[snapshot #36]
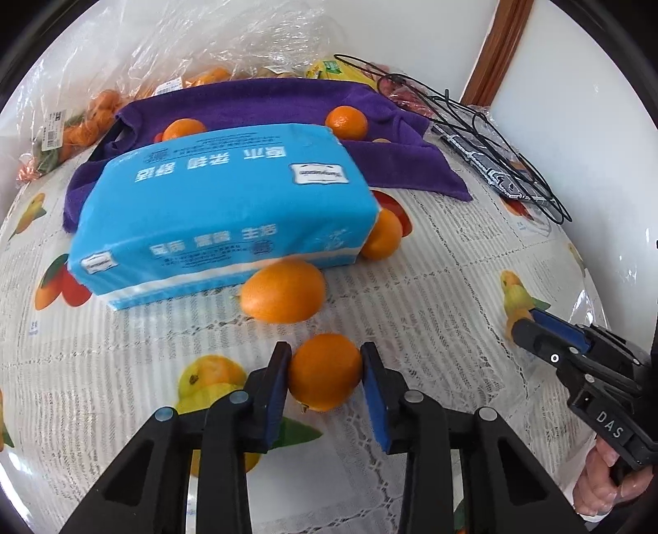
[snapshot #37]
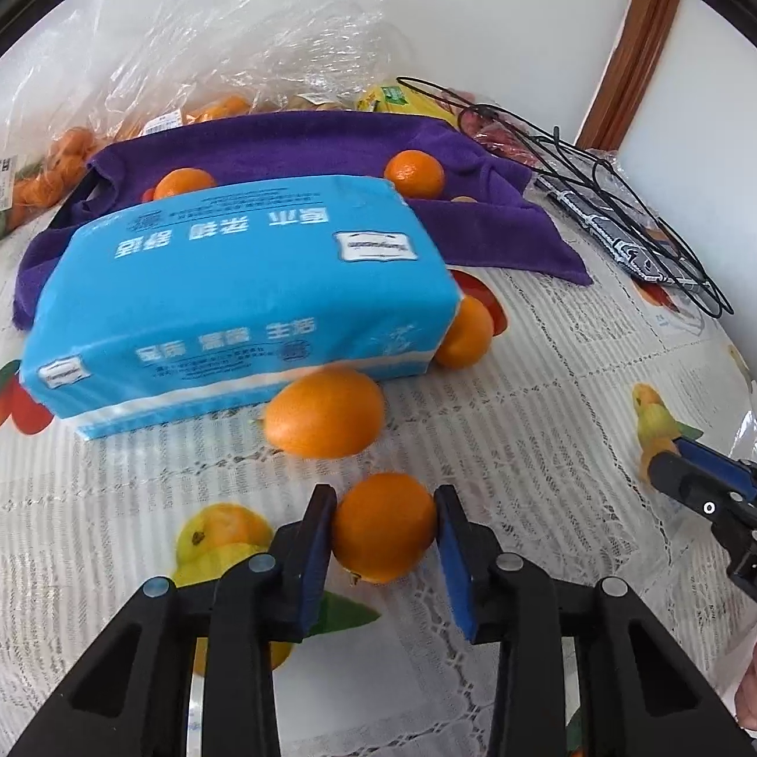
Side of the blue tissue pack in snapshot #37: left.
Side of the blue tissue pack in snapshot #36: left.
